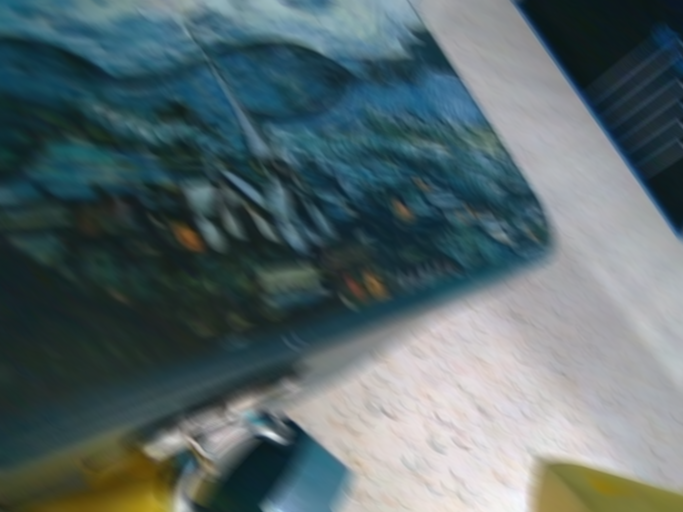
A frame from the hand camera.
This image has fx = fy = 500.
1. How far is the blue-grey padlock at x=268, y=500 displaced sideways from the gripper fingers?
0.7 inches left
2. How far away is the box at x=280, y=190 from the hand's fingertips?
2.2 inches
